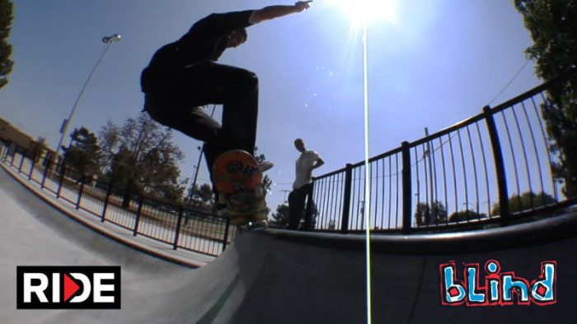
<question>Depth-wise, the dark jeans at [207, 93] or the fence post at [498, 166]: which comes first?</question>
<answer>the dark jeans</answer>
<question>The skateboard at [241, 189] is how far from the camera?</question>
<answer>1.5 metres</answer>
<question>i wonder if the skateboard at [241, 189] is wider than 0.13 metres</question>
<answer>yes</answer>
